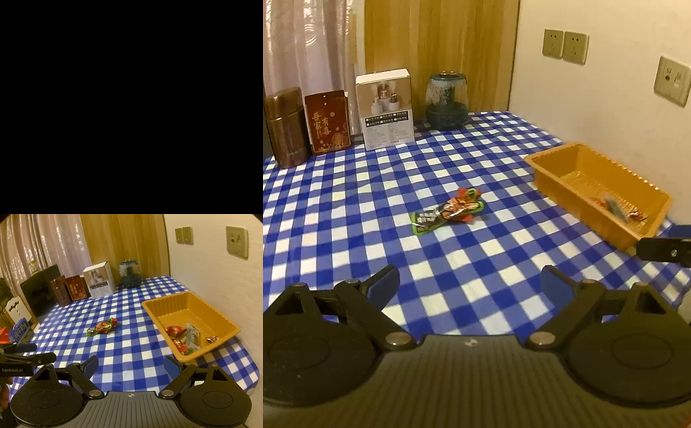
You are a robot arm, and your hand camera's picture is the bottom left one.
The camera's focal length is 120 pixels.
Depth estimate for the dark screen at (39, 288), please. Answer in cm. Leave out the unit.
77.4
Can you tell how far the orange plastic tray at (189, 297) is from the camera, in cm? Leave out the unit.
43.3
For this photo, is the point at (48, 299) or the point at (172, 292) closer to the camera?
point at (172, 292)
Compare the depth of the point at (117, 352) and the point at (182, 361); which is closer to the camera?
point at (182, 361)
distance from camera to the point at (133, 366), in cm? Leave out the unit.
30.7
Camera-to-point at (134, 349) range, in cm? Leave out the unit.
35.4
